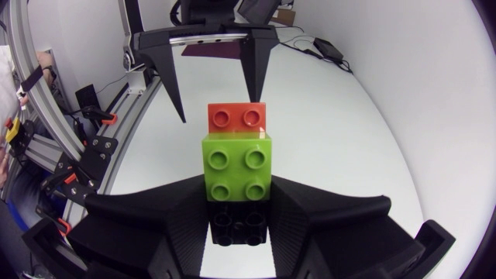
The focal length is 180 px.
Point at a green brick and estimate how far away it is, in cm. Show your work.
Pixel: (236, 151)
Endpoints: (204, 167), (270, 167)
Size in pixels = 270 − 204 = 66 px
Real size ≈ 3.2 cm
Distance from the camera = focal length × real size / size in pixels = 180 × 3.2 / 66 = 8.7 cm
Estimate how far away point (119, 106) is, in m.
0.369
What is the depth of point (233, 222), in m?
0.087
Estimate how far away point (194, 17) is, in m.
0.139
